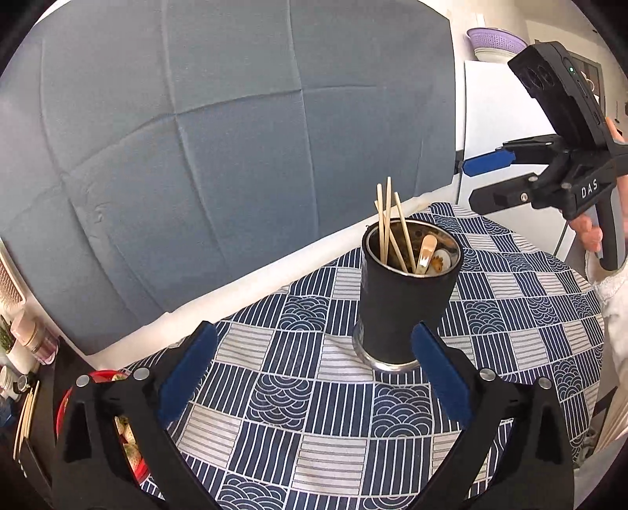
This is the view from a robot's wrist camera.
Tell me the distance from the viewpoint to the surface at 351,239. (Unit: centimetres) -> 51.8 centimetres
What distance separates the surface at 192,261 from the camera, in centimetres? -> 36.8 centimetres
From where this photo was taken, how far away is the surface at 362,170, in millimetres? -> 486 millimetres
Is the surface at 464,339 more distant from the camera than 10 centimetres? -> Yes
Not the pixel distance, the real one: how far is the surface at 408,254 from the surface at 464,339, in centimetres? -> 16.7 centimetres
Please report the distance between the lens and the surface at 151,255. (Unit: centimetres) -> 31.9 centimetres
